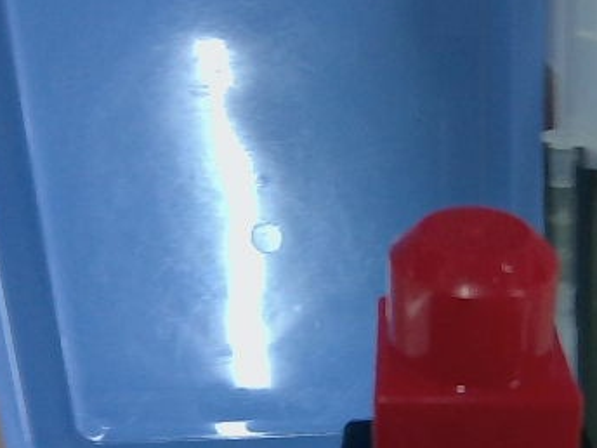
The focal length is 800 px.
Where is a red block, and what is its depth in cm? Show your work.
Position in the image: (476, 429)
Opposite edges: (375, 400), (582, 400)
Size in the image = 582 − 375 = 207 px
True size ≈ 3.1 cm
Depth = focal length × true size ÷ size in the image = 800 × 3.1 ÷ 207 = 12.0 cm
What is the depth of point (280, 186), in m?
0.393
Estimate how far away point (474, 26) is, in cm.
37.6
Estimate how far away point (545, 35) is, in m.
0.350
